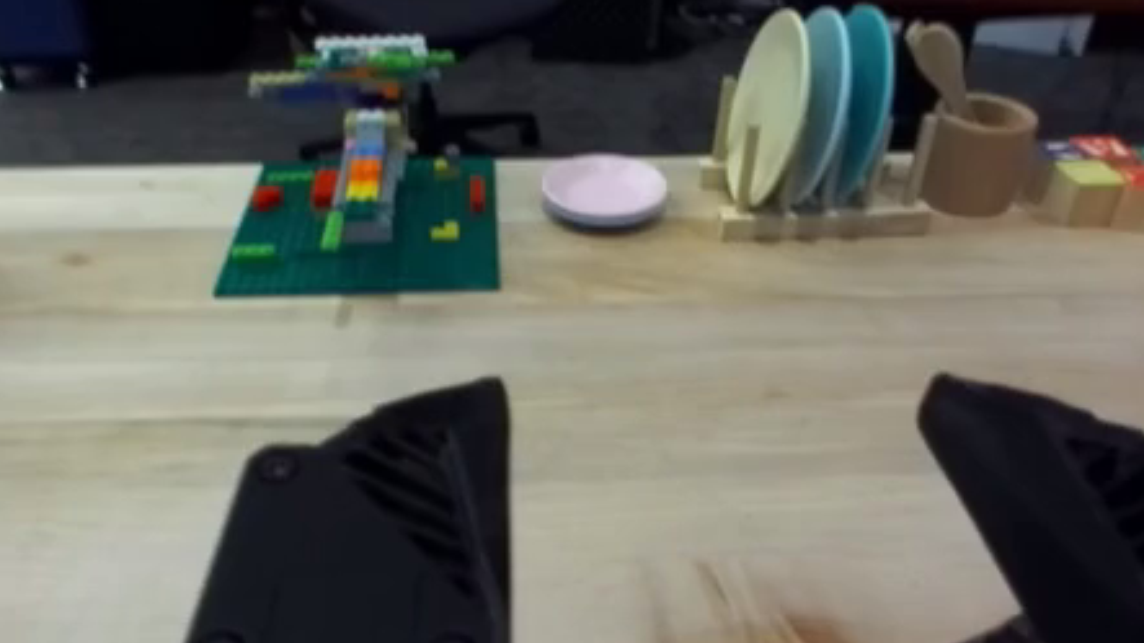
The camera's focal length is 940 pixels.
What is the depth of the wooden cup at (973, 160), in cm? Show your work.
True size ≈ 8.1 cm
Edges: (962, 216), (986, 95)
Apparent size = √((986 - 962)² + (216 - 95)²) = 123 px
Distance from the camera = focal length × true size / apparent size = 940 × 8.1 / 123 = 61.9 cm
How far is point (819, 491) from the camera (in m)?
0.40
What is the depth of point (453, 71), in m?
3.21
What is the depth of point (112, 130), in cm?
287.0
